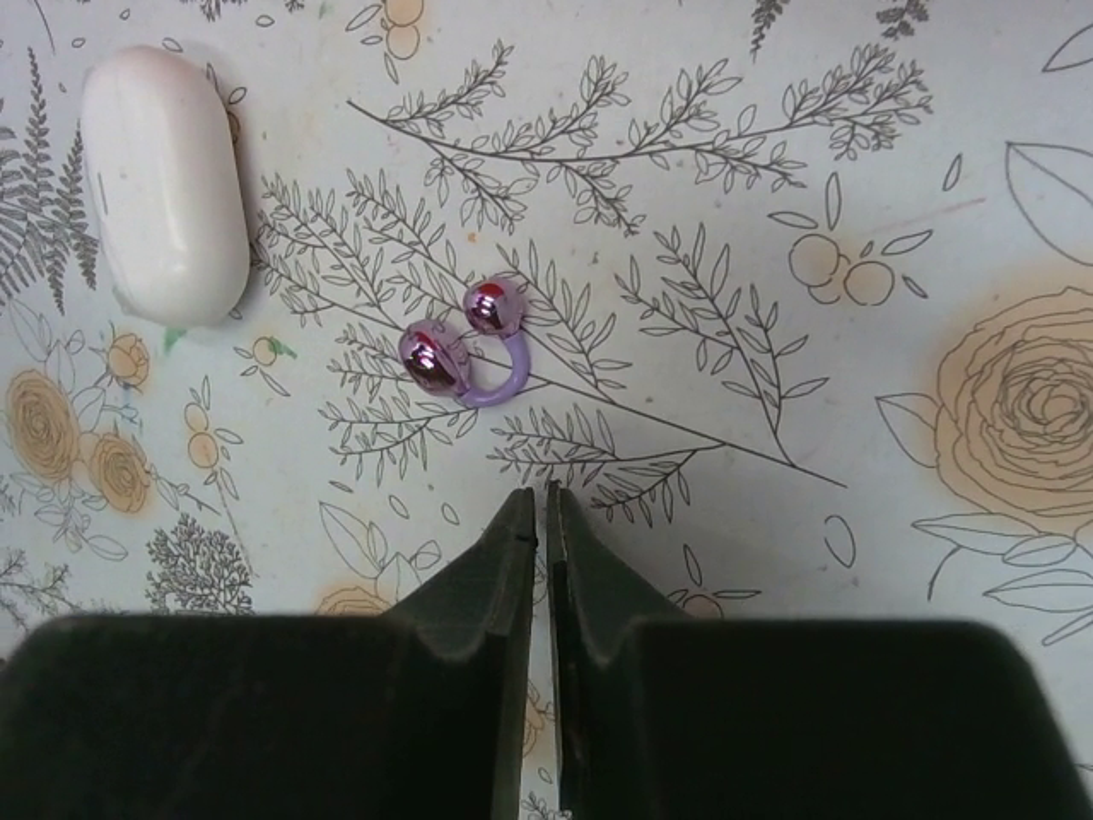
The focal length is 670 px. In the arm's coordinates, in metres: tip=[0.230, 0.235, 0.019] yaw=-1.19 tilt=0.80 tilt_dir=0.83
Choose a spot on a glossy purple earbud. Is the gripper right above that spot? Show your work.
Glossy purple earbud: pixel (434, 354)
Going straight down, the gripper lands at: (541, 503)
Error right in the image ≈ -0.020 m
Error up in the image ≈ 0.033 m
Image right, in the arm's axes = (cos(yaw), sin(yaw)) = (cos(-1.19), sin(-1.19)) = (0.372, -0.928)
Image up, in the arm's axes = (-sin(yaw), cos(yaw)) = (0.928, 0.372)
Move = error right × image right + error up × image up = -0.020 × (0.372, -0.928) + 0.033 × (0.928, 0.372) = (0.023, 0.031) m
Target = tip + move = (0.230, 0.235) + (0.023, 0.031) = (0.253, 0.266) m
Length of the move = √(0.023² + 0.031²) = 0.039 m
Lined up (within 0.02 m)? 0.039 ≥ 0.02, so no
